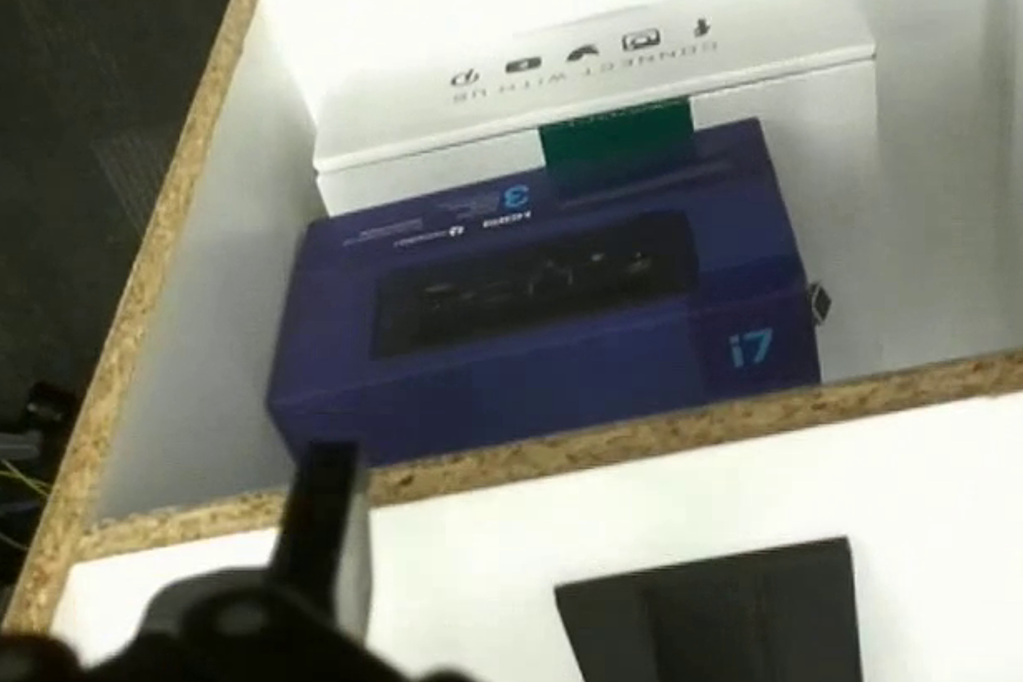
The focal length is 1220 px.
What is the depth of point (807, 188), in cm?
46.2
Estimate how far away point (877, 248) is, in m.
0.481
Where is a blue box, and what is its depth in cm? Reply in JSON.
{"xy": [514, 310], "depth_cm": 39.5}
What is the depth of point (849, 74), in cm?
43.1
